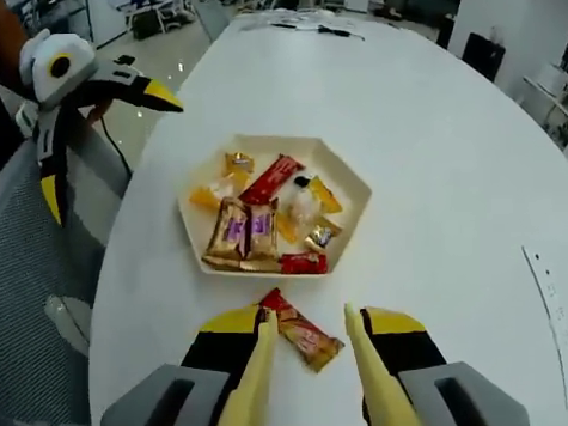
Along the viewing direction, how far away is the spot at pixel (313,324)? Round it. 21 cm.
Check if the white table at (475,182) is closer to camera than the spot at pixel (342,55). Yep.
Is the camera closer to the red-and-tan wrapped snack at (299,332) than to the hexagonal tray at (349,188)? Yep.
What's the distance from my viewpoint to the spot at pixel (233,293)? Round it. 24 cm.
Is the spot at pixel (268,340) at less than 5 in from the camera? Yep.
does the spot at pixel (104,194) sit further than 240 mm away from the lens Yep.
